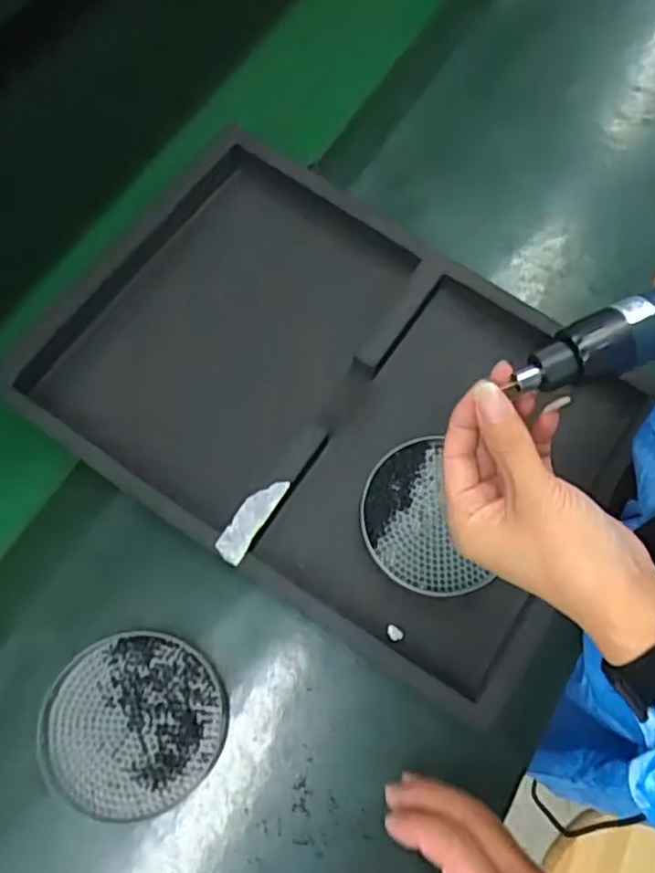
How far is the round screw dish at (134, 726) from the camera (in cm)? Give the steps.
Endpoints: (39, 723), (229, 723)
Actual span ≈ 12.6 cm
Span in pixels = 229 - 39 = 190 px
Focal length ≈ 670 px
Distance = focal length × actual span / span in pixels = 670 × 12.6 / 190 = 44.4 cm
